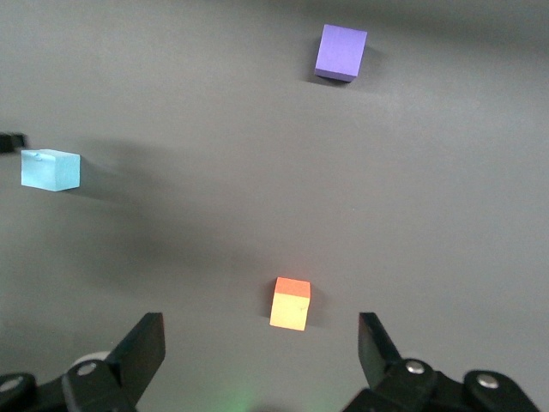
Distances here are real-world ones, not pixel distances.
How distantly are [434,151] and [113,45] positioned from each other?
556 mm

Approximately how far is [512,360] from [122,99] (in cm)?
84.1

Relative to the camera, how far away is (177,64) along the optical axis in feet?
1.780

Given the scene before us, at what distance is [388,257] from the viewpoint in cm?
58.4

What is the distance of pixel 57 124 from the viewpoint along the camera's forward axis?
583 mm

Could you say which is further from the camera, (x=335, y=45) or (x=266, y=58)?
(x=266, y=58)

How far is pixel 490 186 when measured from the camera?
0.543 meters

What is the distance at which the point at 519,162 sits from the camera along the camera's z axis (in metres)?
0.531

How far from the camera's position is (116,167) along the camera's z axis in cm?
59.1

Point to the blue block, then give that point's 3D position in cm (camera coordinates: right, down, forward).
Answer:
(50, 169), at (-37.6, -6.3, 54.5)

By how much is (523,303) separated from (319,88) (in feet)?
1.696

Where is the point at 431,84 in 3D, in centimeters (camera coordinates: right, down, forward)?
(24.3, -19.3, 51.7)

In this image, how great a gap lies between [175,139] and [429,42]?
1.429ft

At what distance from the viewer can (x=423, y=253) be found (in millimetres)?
577

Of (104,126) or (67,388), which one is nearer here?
(67,388)

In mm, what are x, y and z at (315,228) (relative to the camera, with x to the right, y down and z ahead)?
(67, 38, 584)

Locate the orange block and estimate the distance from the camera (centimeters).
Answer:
(290, 302), 55.7 centimeters

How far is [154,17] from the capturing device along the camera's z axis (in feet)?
1.735

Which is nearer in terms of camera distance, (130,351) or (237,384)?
(130,351)
